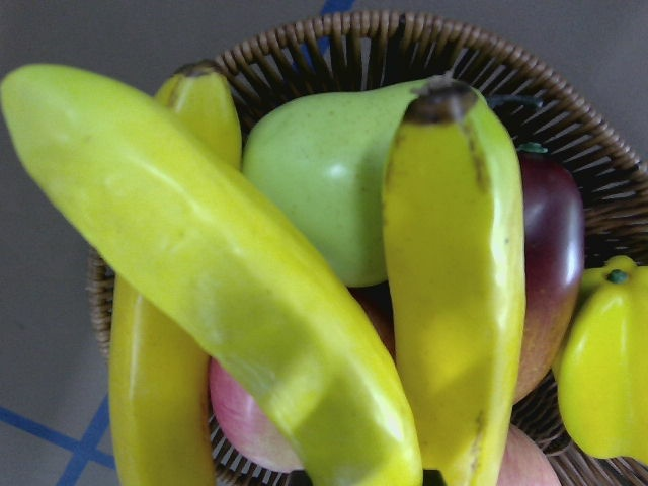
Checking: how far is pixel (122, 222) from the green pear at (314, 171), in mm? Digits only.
59

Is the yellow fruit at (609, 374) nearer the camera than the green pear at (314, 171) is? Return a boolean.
false

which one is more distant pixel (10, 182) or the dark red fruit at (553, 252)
pixel (10, 182)

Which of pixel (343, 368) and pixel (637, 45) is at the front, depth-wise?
pixel (343, 368)

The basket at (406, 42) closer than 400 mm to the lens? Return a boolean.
true

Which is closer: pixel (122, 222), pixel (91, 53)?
pixel (122, 222)

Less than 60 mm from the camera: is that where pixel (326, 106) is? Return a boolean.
false

